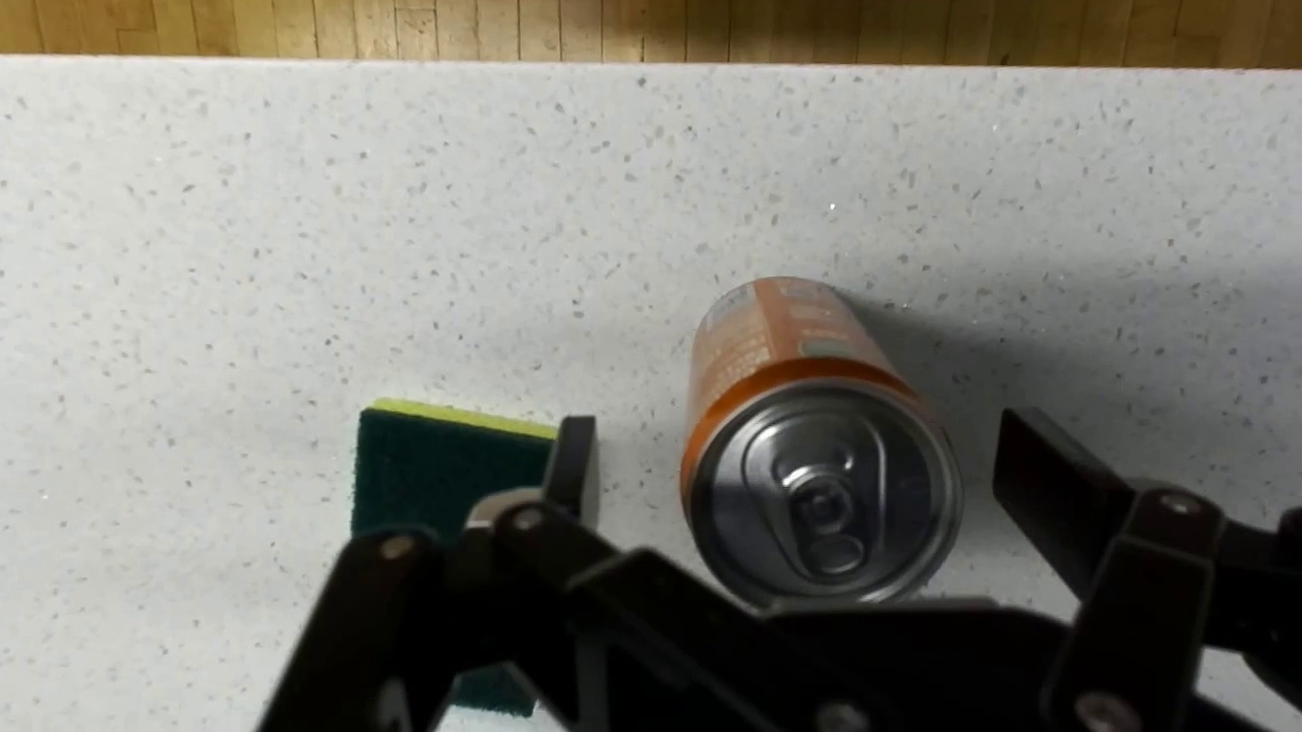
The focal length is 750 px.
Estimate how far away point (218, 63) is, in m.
0.23
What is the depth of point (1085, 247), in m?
0.23
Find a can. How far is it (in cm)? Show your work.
Pixel: (820, 469)
Endpoints: (686, 444), (944, 435)
Apparent size = sqrt((944 - 686)^2 + (444 - 435)^2) = 258 px
Actual size: about 5.2 cm
Distance = focal length * actual size / apparent size = 750 * 5.2 / 258 = 15.1 cm
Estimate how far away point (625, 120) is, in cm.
22.8
